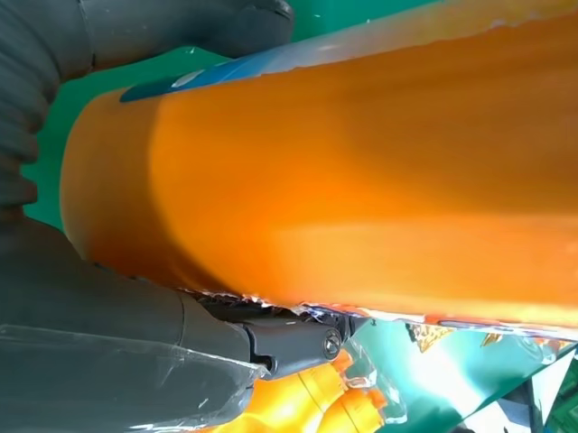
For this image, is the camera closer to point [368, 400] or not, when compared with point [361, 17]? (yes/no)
No
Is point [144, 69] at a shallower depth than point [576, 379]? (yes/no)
Yes
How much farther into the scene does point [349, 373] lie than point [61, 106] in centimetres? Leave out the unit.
13.0
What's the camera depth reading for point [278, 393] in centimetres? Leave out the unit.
29.2
